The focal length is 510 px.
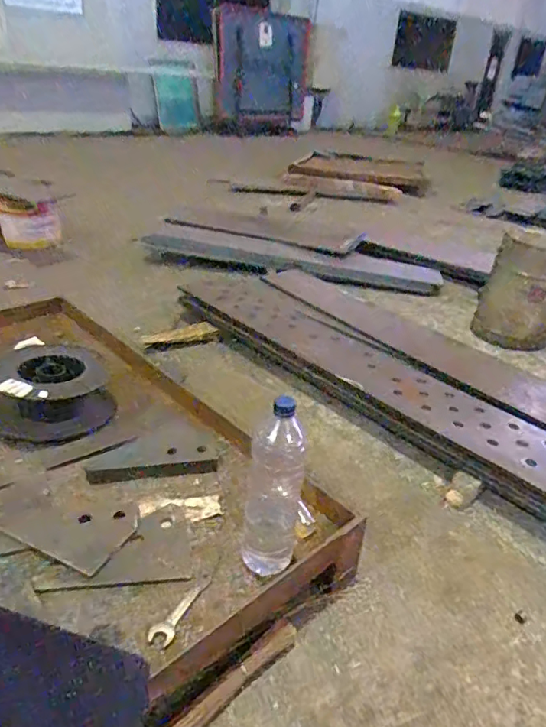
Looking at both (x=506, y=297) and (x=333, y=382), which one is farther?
(x=506, y=297)

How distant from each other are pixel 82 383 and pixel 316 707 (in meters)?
0.780

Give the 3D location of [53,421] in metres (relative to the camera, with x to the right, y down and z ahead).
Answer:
(-0.467, 0.124, 1.091)

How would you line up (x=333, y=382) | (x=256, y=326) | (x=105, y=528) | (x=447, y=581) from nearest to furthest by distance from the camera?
(x=105, y=528) < (x=447, y=581) < (x=333, y=382) < (x=256, y=326)

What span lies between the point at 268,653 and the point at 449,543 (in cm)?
46.8

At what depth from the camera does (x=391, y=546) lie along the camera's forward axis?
105.6 centimetres

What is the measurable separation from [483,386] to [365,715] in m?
1.328

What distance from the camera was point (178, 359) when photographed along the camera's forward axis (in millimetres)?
1739

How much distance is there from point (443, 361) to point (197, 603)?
146.1 cm

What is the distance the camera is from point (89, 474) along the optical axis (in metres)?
1.023

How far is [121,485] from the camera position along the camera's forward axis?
3.334 ft

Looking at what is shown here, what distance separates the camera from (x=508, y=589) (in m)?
0.986

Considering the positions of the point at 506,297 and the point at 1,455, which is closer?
the point at 1,455

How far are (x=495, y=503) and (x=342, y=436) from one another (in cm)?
40.5

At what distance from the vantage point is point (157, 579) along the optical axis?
0.831 meters

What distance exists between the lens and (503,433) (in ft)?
4.026

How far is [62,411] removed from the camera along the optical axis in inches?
42.91

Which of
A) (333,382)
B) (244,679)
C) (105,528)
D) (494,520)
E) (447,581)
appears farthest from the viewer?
(333,382)

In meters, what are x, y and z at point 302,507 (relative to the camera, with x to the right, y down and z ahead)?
(0.052, 0.256, 0.910)

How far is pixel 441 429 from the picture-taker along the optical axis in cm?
130.3

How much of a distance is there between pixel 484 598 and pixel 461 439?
0.400m

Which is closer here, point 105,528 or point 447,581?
point 105,528

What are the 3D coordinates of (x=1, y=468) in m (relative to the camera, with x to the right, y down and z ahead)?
(-0.566, 0.221, 1.070)
